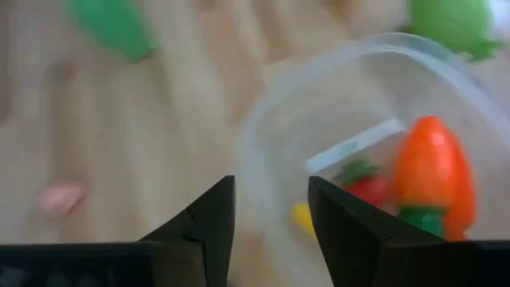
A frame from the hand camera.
Lateral offset direction of the orange toy carrot at (428, 172) relative to the TCP: left or right?
right
Along the approach vector, what's the offset from the TCP to the orange toy carrot at (428, 172) in millimeters? Just the number.
49
Tell me how far the end effector's fingertips are from the red strawberry at (368, 189). Use millimeters. Just the number.
101
